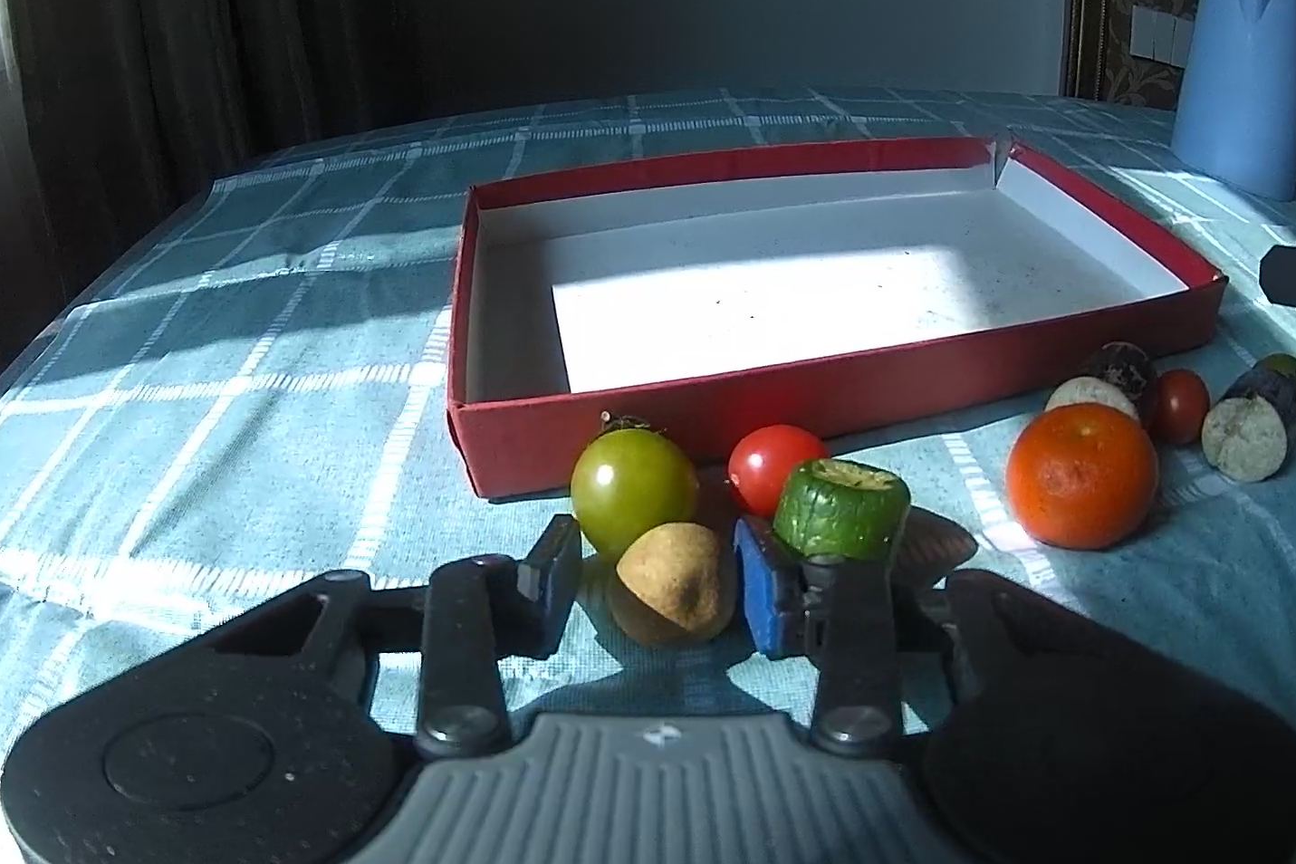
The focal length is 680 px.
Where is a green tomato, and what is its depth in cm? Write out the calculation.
Pixel: (635, 489)
Edges: (572, 508), (680, 449)
Span in pixels = √((680 - 572)² + (508 - 449)²) = 123 px
Actual span ≈ 3.0 cm
Distance from the camera = focal length · actual span / span in pixels = 680 · 3.0 / 123 = 16.6 cm
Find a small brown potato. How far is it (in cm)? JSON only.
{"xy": [674, 585], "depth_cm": 13.4}
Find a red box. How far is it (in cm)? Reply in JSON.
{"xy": [770, 398], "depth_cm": 18.8}
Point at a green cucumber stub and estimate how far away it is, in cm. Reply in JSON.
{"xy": [843, 521], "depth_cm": 12.5}
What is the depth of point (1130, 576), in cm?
13.9
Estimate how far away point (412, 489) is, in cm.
19.4
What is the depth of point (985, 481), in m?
0.182
